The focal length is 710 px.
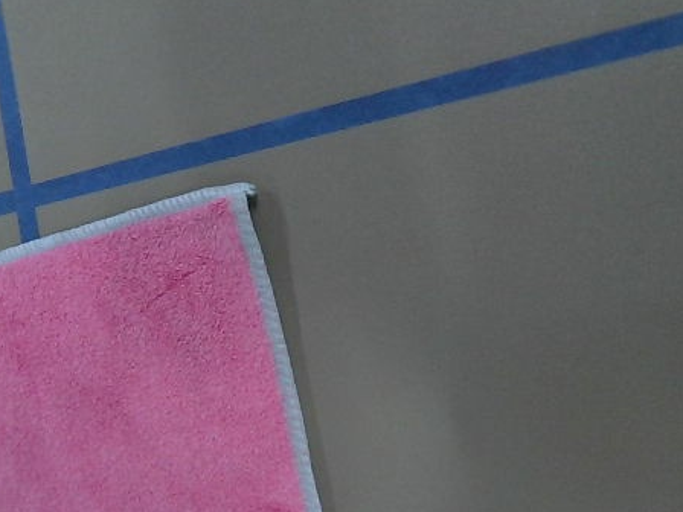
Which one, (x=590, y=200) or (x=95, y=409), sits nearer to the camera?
(x=590, y=200)

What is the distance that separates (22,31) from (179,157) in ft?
0.313

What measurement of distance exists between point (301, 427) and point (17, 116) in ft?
0.601

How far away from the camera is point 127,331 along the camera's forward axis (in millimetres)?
284

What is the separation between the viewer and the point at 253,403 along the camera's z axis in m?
0.268

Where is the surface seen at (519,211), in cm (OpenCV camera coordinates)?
(6.1, -1.5, 24.9)

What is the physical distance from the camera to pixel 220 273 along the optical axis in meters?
0.274

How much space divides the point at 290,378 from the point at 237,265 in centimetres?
4.8

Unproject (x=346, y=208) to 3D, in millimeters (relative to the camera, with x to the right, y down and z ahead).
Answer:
(2, -18, 265)

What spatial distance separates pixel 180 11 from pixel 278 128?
0.064 meters

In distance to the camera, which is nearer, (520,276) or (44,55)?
(520,276)

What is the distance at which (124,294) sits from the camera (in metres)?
0.285

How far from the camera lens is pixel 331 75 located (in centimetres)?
26.7

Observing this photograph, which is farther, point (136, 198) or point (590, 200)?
point (136, 198)

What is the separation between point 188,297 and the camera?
27.7 cm

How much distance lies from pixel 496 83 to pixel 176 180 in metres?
0.128

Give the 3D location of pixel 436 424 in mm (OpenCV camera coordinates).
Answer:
(34, 61, 254)

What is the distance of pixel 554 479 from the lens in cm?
24.2

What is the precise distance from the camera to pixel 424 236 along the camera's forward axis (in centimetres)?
25.7

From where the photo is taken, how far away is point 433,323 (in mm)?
255

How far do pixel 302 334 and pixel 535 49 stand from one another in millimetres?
130

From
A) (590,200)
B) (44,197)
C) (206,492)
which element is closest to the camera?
(590,200)

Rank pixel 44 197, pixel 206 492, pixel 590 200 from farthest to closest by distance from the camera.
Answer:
pixel 44 197 → pixel 206 492 → pixel 590 200
